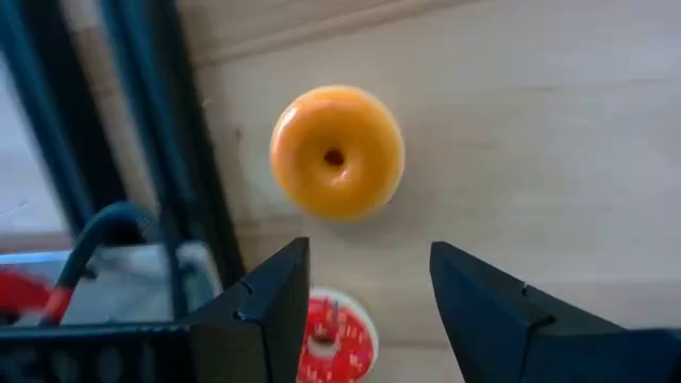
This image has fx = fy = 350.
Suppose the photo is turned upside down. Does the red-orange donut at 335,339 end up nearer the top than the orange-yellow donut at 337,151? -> Yes
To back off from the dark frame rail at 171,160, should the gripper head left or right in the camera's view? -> Right
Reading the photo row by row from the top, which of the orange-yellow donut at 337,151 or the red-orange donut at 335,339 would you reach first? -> The orange-yellow donut
